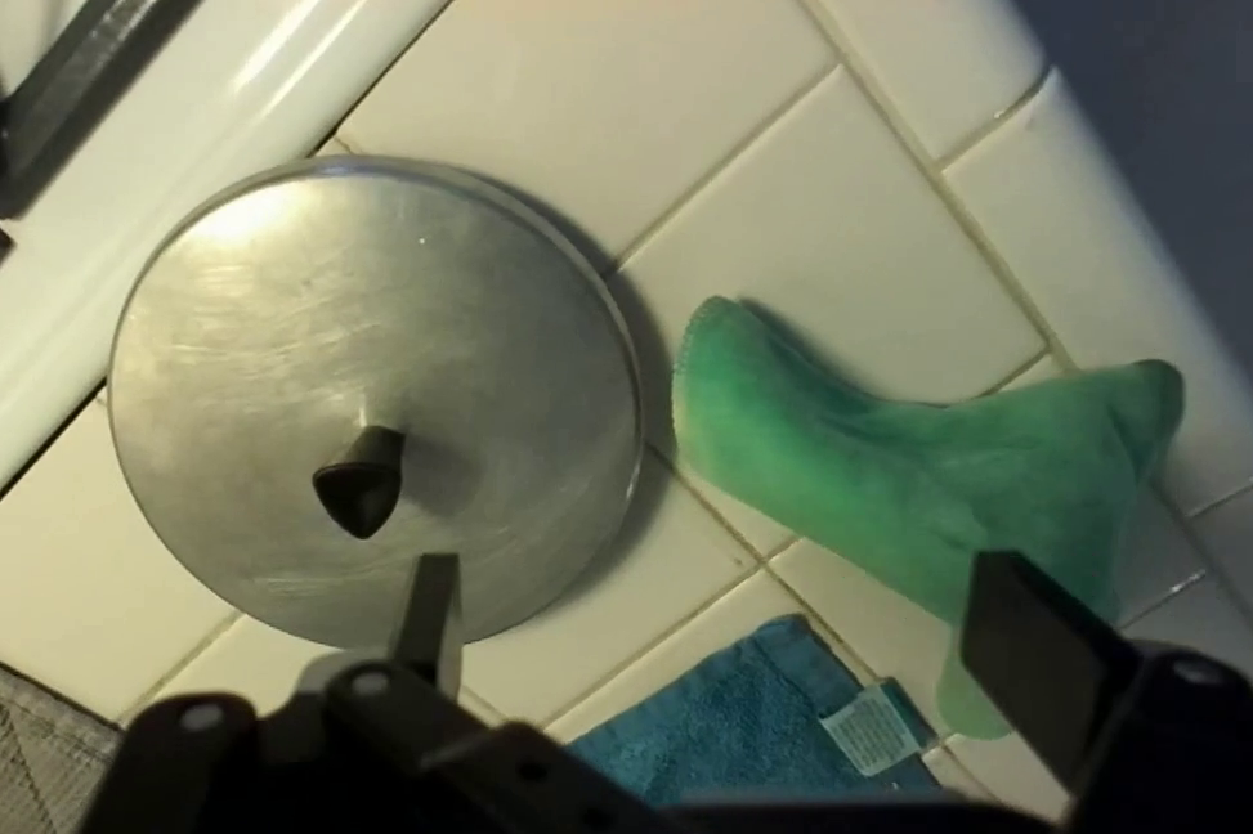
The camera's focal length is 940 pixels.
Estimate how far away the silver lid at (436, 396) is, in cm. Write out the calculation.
True size ~ 15.2 cm
Endpoints: (111, 416), (636, 384)
Size in pixels = sqrt((636 - 111)**2 + (416 - 384)**2) = 526 px
Distance = focal length * true size / size in pixels = 940 * 15.2 / 526 = 27.2 cm
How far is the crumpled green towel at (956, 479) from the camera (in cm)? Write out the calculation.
True size ~ 11.6 cm
Endpoints: (678, 440), (1132, 504)
Size in pixels = sqrt((1132 - 678)**2 + (504 - 440)**2) = 458 px
Distance = focal length * true size / size in pixels = 940 * 11.6 / 458 = 23.8 cm
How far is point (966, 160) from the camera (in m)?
0.263
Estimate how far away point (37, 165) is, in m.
0.267
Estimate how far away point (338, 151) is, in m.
0.266
